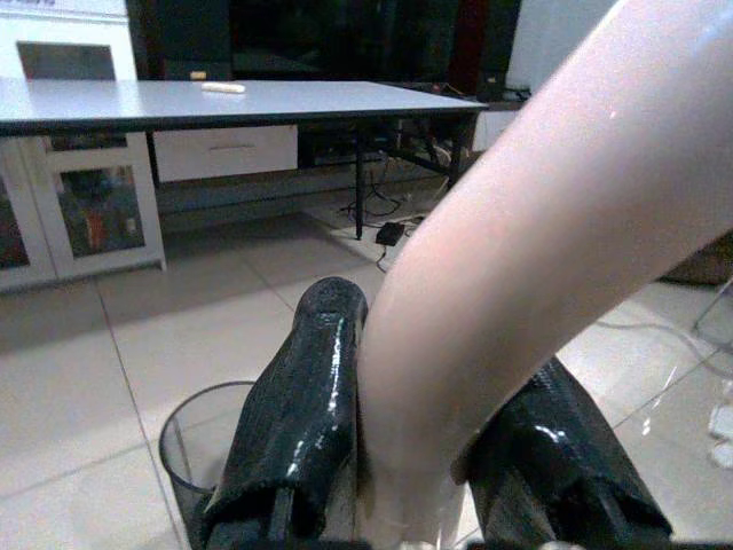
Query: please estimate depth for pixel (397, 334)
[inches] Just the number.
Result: 2
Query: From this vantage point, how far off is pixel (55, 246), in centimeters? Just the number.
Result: 136
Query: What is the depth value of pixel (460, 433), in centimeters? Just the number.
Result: 6
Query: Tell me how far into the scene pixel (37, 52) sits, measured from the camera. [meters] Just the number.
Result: 1.18
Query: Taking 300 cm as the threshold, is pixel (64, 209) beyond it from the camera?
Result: No
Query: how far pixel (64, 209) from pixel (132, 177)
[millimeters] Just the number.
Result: 205
